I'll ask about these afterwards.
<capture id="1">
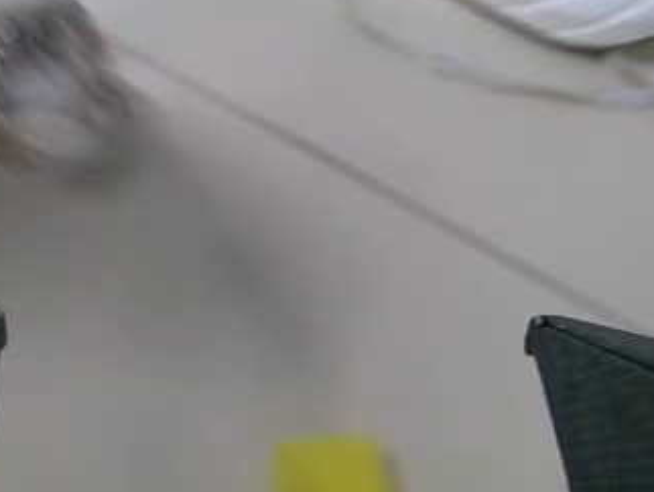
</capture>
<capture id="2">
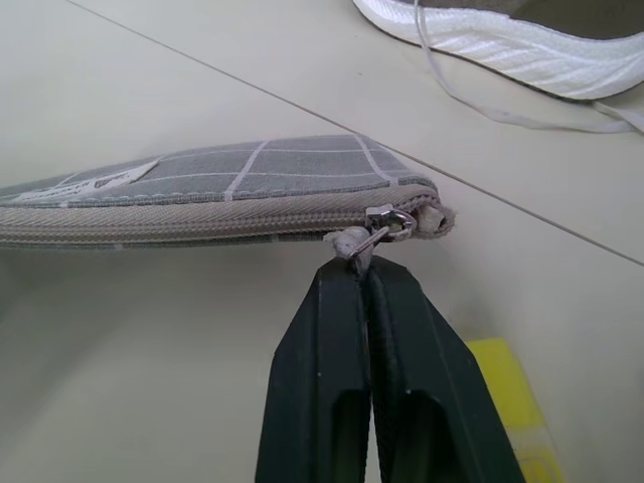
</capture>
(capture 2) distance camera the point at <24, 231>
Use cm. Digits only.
10.1

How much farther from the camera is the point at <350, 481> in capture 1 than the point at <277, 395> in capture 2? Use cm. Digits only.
11.8

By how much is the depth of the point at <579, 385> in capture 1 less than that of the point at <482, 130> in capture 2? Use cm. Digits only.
16.5

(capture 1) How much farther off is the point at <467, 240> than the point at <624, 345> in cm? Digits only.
16.3

